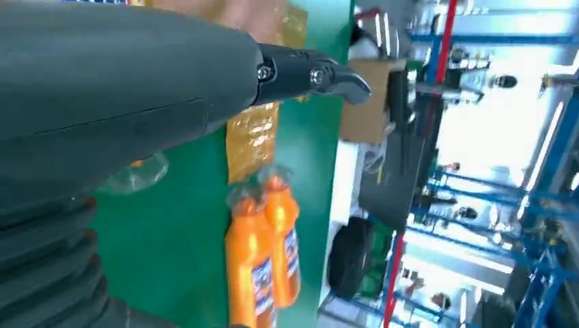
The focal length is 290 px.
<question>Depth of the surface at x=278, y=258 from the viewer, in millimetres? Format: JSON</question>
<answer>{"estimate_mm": 512}</answer>
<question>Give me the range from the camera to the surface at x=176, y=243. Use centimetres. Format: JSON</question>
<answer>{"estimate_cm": 38.1}</answer>
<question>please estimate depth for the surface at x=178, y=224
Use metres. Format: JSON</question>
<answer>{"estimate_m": 0.378}</answer>
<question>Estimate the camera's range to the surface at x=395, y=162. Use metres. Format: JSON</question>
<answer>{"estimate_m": 1.005}</answer>
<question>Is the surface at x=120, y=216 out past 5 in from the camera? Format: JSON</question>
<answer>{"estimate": true}</answer>
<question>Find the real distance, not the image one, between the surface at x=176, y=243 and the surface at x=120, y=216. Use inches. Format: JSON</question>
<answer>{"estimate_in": 3.7}</answer>
